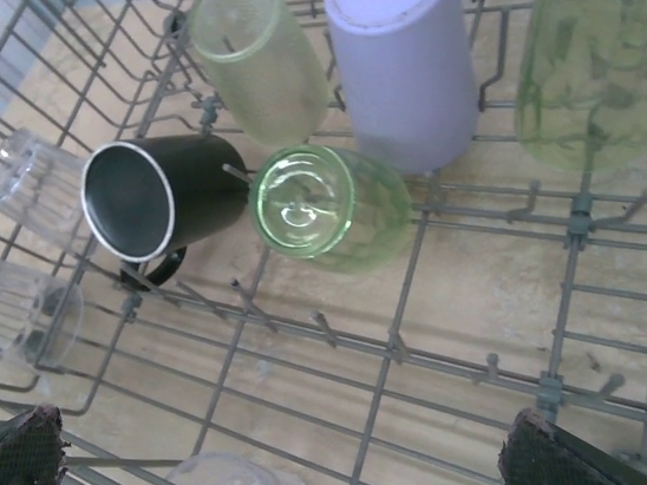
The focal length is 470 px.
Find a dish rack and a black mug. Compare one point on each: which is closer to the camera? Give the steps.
Dish rack: at (117, 71), depth ≈ 58.4 cm
Black mug: at (158, 195), depth ≈ 30.6 cm
Depths: 30.6 < 58.4
Closer: black mug
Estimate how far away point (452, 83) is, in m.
0.26
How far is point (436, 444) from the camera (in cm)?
29.0
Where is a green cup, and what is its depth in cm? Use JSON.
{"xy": [329, 207], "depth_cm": 25.3}
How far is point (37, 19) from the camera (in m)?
0.72
